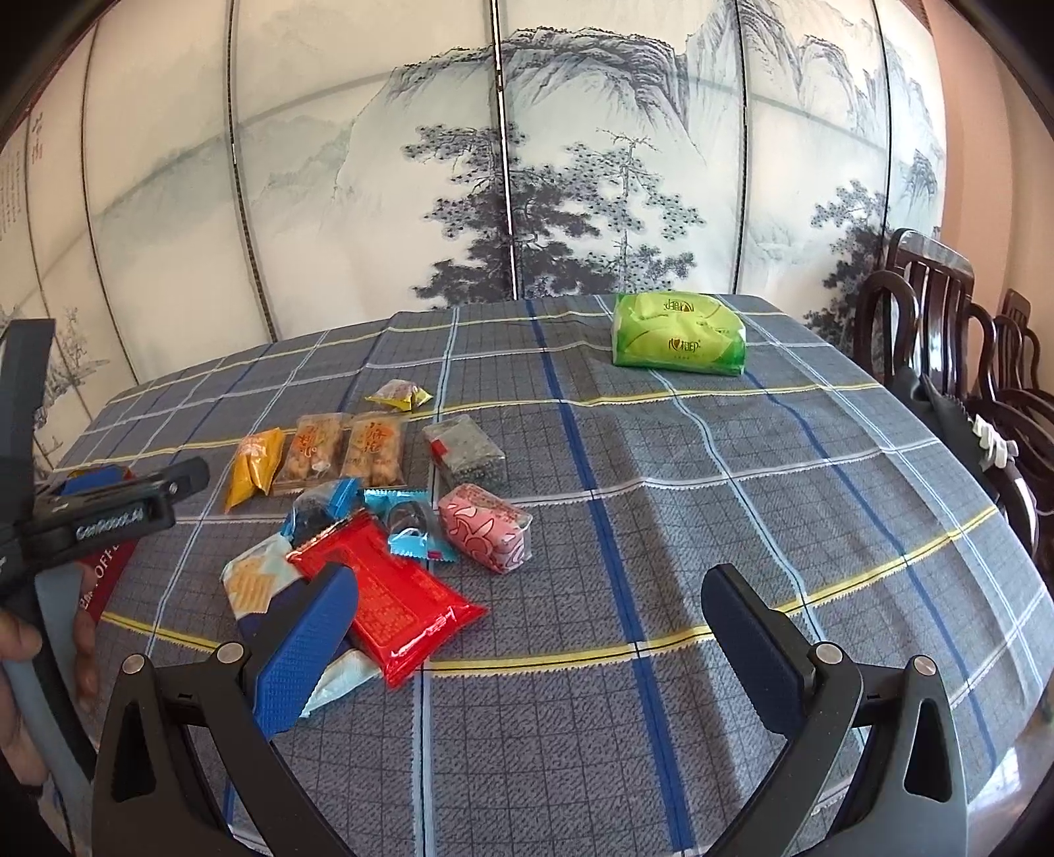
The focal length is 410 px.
Q1. To grasp the pink packet at (485, 528), what opening width is needed in mm? Return JSON.
A1. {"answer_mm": 36}

Q2. What distance is there between the green tissue pack at (686, 331) and the red packet at (408, 614) in mm? Return JSON.
A2. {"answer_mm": 339}

Q3. Measure longest side of the pink packet at (485, 528). Report lengths in mm. Return JSON.
A3. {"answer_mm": 57}

Q4. The red packet at (408, 614) and the green tissue pack at (686, 331): which one is nearer to the camera? Return JSON.
A4. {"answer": "red packet"}

